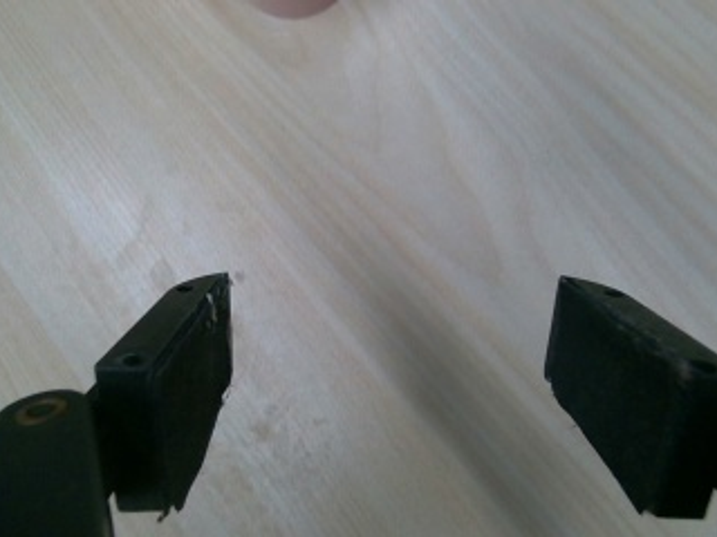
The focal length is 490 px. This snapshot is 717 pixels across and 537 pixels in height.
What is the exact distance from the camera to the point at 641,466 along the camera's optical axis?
0.074 m

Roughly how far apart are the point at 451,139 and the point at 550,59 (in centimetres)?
4.0

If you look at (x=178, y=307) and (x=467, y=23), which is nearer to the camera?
(x=178, y=307)

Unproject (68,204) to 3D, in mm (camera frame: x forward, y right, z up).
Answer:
(166, -102, 22)

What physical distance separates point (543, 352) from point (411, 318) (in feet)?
0.135

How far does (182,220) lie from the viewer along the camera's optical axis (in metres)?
0.162

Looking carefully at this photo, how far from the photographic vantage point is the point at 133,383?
63 mm

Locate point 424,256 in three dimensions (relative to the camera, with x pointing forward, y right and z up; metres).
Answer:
(0.154, 0.021, 0.004)

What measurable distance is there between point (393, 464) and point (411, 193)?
0.086 meters

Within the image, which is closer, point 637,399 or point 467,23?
point 637,399

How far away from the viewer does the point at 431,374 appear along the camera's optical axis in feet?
0.503

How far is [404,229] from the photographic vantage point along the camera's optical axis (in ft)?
0.509

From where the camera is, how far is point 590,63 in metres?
0.154

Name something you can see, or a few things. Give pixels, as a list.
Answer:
- pink dish (294,7)

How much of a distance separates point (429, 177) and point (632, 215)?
62 millimetres

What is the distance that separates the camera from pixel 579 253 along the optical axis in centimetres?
15.0

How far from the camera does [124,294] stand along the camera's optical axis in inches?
6.41
